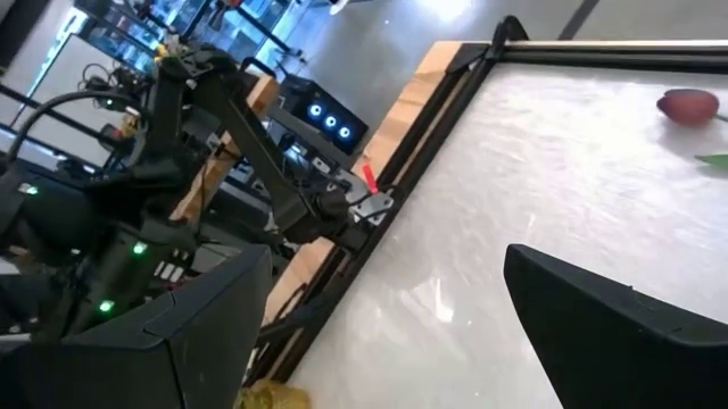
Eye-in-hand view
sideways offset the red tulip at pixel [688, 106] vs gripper 0.304 m right.
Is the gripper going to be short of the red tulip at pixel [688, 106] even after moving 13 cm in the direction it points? Yes.
